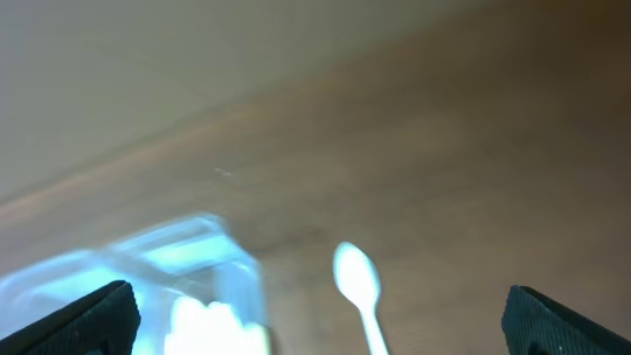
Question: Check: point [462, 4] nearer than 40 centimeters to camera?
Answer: No

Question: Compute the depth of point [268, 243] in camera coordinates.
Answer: 43.5 centimeters

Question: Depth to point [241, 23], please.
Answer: 45.4 centimeters

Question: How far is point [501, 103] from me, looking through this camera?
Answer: 43.3 centimeters

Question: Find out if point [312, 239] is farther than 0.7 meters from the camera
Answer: No

